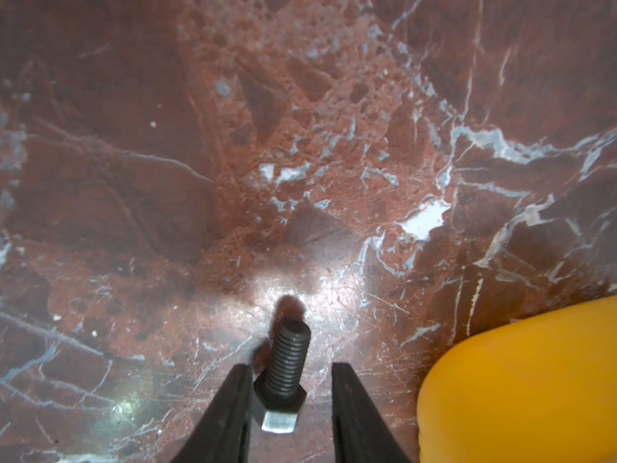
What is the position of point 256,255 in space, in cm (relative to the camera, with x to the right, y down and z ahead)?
(-2.2, 0.9, 10.9)

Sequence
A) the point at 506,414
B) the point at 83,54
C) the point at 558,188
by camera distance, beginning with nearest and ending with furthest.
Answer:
the point at 83,54, the point at 506,414, the point at 558,188

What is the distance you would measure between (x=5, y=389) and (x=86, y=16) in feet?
0.49

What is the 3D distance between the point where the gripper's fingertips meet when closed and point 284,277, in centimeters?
3.7

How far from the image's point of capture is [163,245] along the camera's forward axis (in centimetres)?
10.1

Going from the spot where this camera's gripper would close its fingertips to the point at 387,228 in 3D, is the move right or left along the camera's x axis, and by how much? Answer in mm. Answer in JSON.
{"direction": "right", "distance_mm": 40}

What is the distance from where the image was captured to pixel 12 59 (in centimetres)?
7.5

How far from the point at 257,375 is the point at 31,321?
0.329 ft

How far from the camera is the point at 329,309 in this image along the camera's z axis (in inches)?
4.85

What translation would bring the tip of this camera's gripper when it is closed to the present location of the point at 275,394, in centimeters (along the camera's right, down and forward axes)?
(-0.9, 2.0, 2.3)

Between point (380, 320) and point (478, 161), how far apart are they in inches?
3.08

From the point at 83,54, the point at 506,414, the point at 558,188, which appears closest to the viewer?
the point at 83,54

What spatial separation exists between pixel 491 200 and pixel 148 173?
142 millimetres

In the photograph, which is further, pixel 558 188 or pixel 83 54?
pixel 558 188

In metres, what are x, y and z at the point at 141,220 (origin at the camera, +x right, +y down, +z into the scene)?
(-0.065, -0.004, 0.096)

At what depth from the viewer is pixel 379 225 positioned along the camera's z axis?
0.11m

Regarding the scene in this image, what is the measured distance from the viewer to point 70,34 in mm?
76

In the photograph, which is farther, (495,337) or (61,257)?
(495,337)

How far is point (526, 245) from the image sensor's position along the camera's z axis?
13.0 centimetres

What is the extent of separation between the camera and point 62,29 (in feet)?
0.25

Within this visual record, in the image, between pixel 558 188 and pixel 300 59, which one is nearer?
pixel 300 59

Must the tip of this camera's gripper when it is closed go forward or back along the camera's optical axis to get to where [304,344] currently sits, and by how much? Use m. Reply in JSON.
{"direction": "forward", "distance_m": 0.020}

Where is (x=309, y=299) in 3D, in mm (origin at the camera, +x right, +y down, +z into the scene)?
(0, 29, 120)

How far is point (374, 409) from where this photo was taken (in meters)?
0.07

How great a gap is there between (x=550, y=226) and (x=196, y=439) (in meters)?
0.16

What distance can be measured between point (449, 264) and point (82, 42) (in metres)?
0.16

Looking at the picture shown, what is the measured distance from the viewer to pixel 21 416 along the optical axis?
0.11 m
